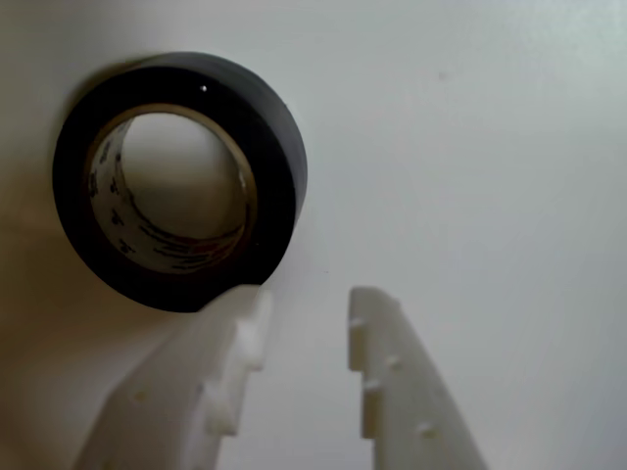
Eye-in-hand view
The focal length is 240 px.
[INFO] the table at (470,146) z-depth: 0.12m
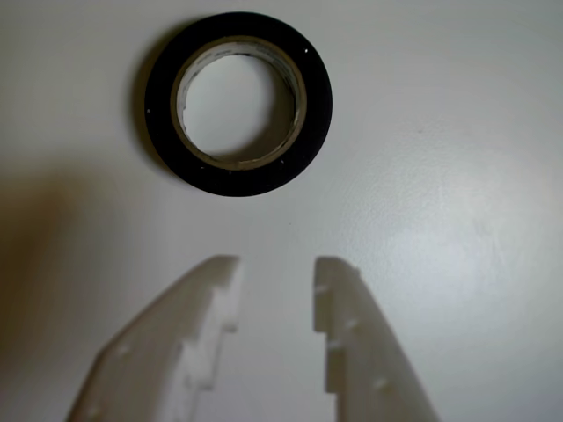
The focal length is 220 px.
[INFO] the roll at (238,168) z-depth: 0.15m
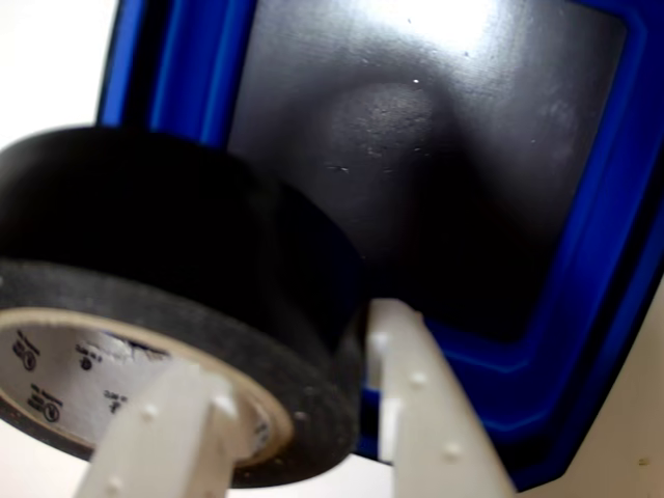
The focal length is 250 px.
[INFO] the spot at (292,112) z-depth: 0.20m
